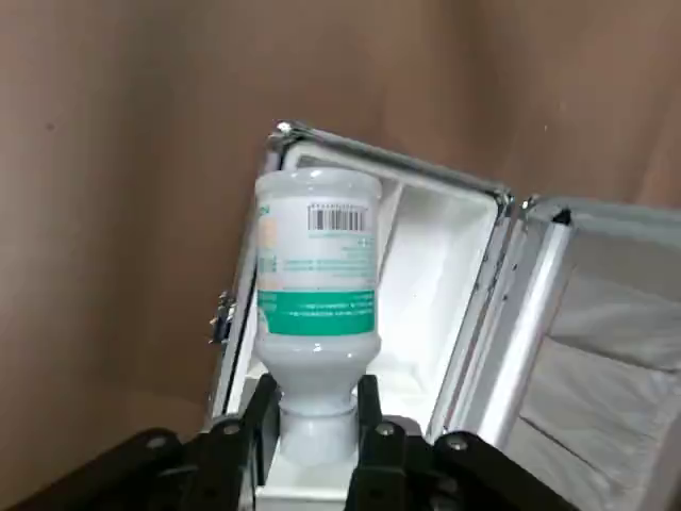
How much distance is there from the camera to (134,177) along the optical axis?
0.321 metres

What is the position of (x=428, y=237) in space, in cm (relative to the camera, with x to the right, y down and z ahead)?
(6.3, -1.7, 30.1)

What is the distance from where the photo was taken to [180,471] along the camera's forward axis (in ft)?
0.306

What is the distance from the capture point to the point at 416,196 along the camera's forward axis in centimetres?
29.2

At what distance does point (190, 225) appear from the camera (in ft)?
1.111

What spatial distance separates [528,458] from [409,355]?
10.4cm

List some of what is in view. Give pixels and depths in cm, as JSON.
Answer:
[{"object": "white bottle", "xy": [317, 260], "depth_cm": 13.2}, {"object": "open medical kit", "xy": [416, 289], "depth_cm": 30.9}]

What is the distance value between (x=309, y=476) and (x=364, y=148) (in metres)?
0.225

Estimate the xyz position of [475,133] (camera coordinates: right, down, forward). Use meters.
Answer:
(0.122, -0.117, 0.378)

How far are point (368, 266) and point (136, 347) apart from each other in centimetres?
28.9

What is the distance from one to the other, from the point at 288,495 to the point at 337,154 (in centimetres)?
23.0

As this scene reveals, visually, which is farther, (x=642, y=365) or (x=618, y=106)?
(x=618, y=106)

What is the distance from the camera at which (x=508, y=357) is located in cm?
28.8

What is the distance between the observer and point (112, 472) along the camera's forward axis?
3.60 inches

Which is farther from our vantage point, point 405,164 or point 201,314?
point 201,314

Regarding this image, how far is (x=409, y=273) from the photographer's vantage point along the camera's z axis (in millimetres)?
304

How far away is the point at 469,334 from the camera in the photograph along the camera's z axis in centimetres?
28.3

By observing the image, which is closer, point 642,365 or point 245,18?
point 642,365
